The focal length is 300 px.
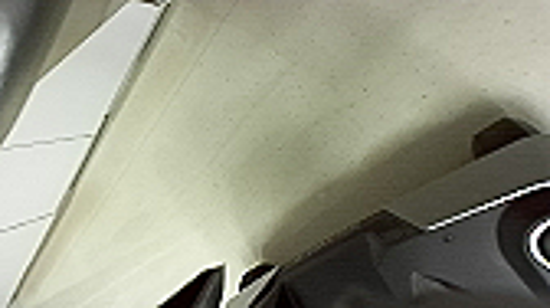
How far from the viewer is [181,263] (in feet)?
3.12

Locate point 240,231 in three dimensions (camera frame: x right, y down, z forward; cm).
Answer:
(-9.2, 21.1, 80.6)

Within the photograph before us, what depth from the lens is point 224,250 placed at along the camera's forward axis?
85.0 cm

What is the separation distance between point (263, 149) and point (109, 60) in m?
0.46

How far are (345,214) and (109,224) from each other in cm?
94.1

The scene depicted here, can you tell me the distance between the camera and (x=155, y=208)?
963 mm

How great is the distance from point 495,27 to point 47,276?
2.06 m

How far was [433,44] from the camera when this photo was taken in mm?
519

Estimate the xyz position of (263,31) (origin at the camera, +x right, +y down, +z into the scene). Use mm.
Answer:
(-24, -277, 669)

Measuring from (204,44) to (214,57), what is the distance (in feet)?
0.15

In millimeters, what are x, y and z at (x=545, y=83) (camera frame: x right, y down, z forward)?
(419, -108, 456)

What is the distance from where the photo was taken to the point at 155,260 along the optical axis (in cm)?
102.0

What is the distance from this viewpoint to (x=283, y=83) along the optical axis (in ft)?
2.19

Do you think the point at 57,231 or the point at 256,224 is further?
the point at 57,231

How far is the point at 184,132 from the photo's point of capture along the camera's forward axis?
0.83 meters

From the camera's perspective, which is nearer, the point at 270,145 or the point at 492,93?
the point at 492,93

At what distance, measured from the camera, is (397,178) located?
1.927 feet

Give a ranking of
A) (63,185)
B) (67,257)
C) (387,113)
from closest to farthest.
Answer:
1. (387,113)
2. (63,185)
3. (67,257)

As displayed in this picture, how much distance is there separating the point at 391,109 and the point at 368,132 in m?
0.06

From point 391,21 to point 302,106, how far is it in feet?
0.77

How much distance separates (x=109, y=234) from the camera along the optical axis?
116.4cm

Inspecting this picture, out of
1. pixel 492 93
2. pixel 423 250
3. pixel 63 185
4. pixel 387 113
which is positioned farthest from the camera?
pixel 63 185

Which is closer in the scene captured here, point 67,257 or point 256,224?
point 256,224
